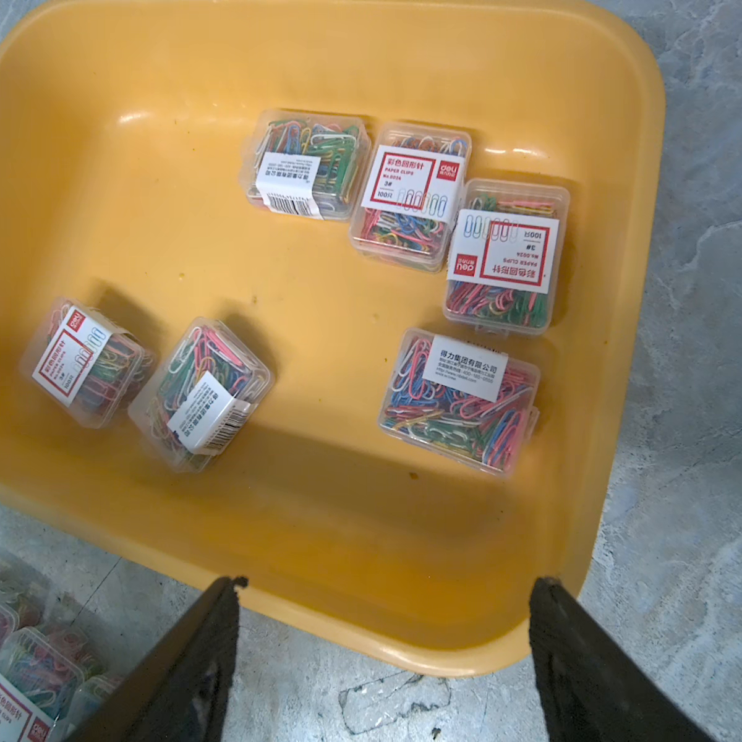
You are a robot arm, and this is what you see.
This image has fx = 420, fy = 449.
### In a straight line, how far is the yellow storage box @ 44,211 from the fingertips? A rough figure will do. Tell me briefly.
0.33 metres away.

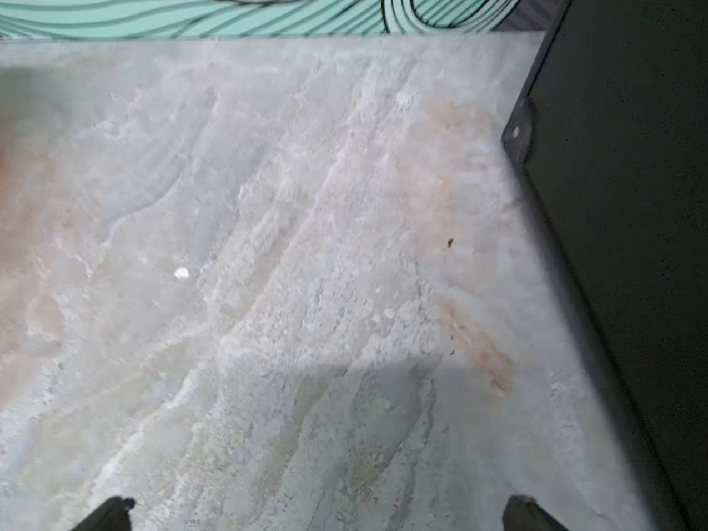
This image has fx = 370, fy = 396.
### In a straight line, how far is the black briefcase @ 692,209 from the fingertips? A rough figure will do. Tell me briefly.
0.17 metres away.

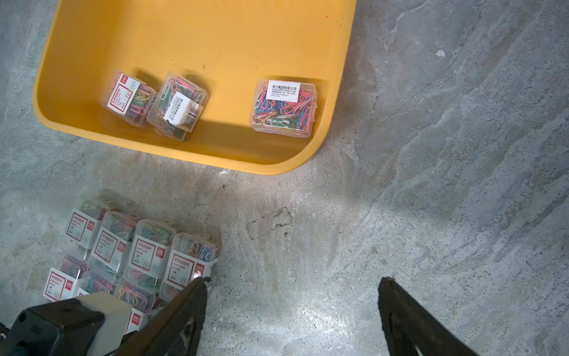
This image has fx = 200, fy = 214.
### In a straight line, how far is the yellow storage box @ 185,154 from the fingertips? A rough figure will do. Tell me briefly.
0.15 metres away.

